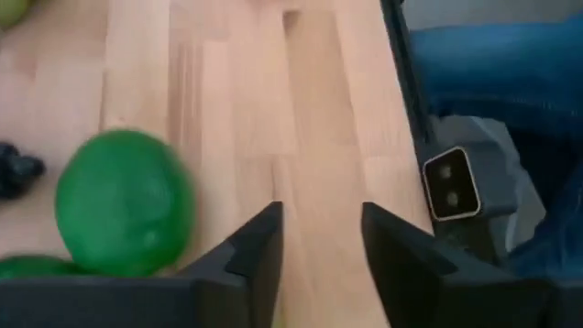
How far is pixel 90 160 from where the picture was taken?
15.1 centimetres

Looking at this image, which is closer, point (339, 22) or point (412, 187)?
point (412, 187)

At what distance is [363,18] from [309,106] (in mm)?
101

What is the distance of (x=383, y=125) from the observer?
0.229 m

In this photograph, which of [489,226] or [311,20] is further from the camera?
[311,20]

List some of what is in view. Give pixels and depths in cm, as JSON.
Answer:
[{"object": "limes", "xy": [123, 201], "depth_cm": 14.0}]

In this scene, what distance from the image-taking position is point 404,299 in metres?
0.073

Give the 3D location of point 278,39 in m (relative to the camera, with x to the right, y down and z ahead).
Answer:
(-0.011, -0.101, 0.243)

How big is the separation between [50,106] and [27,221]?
80 mm

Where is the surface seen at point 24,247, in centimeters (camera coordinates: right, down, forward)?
(-16.4, 5.1, 18.1)

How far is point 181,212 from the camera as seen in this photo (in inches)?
5.84

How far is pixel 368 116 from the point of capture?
9.04 inches

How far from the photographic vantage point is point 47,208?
18.9 cm

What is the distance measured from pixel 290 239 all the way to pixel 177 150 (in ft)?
0.326

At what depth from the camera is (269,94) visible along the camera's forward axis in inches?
8.95

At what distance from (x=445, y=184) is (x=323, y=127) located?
0.093 metres

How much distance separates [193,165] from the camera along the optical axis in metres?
0.206

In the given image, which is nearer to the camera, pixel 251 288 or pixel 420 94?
pixel 251 288
